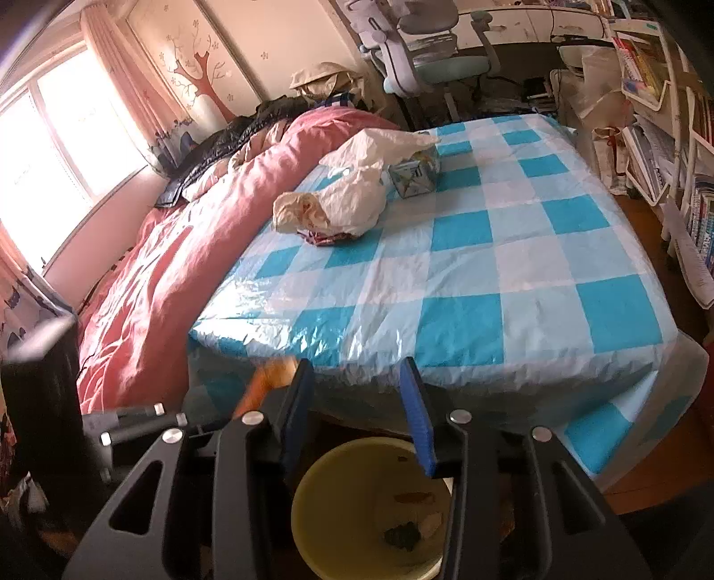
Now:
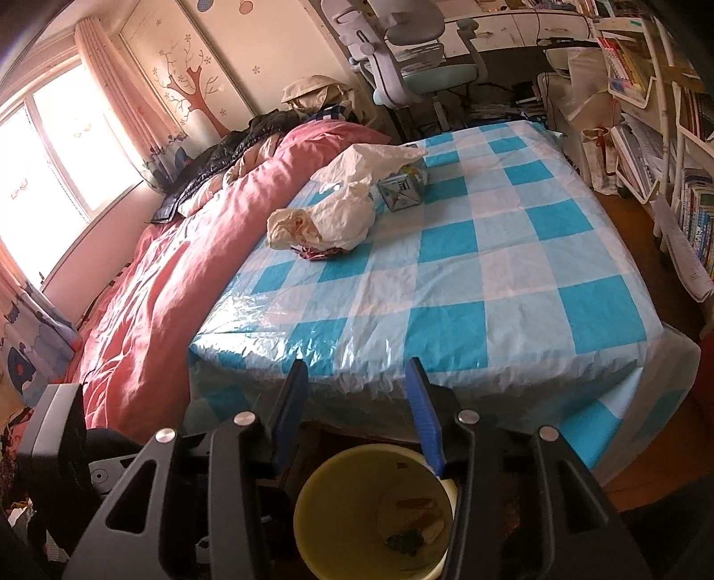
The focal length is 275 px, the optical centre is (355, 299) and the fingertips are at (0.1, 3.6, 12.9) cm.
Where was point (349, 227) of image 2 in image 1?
[358, 212]
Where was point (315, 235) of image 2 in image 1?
[323, 219]
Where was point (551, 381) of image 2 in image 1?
[568, 380]
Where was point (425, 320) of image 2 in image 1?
[438, 310]
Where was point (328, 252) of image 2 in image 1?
[336, 238]
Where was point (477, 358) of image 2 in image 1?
[493, 352]
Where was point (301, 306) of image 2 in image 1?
[307, 292]
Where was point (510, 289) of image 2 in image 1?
[526, 282]
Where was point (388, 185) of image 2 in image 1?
[400, 171]
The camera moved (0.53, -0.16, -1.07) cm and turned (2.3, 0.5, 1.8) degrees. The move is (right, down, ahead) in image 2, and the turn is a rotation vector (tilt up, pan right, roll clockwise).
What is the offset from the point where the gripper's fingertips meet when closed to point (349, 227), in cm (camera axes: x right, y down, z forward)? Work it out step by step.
Same point in image 1: (358, 212)
Lens distortion: small
Corrected for the turn = (358, 212) rotated by (-2.3, -0.5, -1.8) degrees = (353, 224)
Disparity in x = 353 − 349 = 4 px, too small to triangulate
Depth by eye ≈ 28.3 cm
Right of the camera ≈ -0.7 cm
Down from the camera ≈ -7.6 cm
From the fingertips = (right, down, depth) − fingertips = (-0.7, -7.6, 28.3) − (0.1, 3.6, 12.9) = (-0.8, -11.2, 15.4) cm
If I closed now, would that point be between the fingertips? no
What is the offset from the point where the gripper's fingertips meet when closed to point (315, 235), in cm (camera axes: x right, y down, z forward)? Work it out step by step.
Same point in image 1: (323, 219)
Lens distortion: small
Corrected for the turn = (323, 219) rotated by (-2.3, -0.5, -1.8) degrees = (319, 232)
Disparity in x = 319 − 315 = 4 px, too small to triangulate
Depth by eye ≈ 30.9 cm
Right of the camera ≈ -4.6 cm
Down from the camera ≈ -7.4 cm
From the fingertips = (right, down, depth) − fingertips = (-4.6, -7.4, 30.9) − (0.1, 3.6, 12.9) = (-4.7, -11.0, 18.0) cm
If I closed now, would that point be between the fingertips? no
